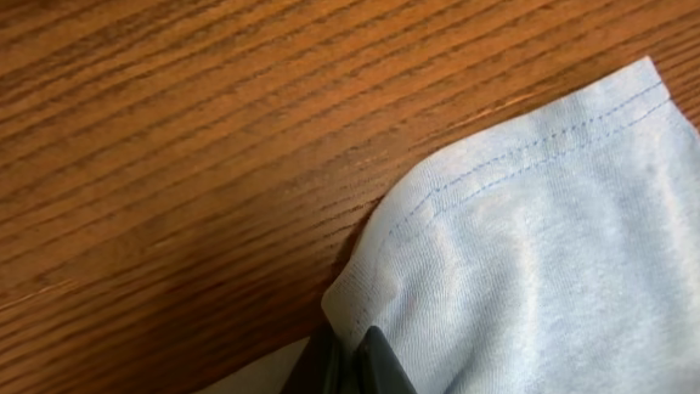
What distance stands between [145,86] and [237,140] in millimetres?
33

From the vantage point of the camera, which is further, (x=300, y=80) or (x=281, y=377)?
(x=300, y=80)

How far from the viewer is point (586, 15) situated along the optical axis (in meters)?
0.135

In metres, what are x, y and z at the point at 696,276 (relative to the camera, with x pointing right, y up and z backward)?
(0.098, -0.022, -0.109)

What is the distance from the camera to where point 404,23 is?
0.424 feet

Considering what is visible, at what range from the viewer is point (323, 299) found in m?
0.107

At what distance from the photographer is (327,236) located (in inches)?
4.38

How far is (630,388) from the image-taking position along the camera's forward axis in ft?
0.338

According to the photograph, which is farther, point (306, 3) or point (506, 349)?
point (306, 3)

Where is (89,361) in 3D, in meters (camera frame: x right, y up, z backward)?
(-0.066, -0.042, -0.099)

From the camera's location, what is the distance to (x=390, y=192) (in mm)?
109

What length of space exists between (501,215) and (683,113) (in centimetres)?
7.8

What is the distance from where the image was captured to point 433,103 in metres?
0.123

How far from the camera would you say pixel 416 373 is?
100 mm

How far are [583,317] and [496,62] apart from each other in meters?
0.081

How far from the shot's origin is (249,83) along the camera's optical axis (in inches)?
4.75

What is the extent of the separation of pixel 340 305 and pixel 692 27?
0.153 metres

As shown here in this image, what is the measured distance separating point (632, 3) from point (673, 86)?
0.033 metres

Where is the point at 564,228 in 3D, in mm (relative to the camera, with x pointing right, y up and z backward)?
(60, -9, -110)

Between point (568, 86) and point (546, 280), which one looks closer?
point (546, 280)

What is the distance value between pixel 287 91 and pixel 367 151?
0.031 meters
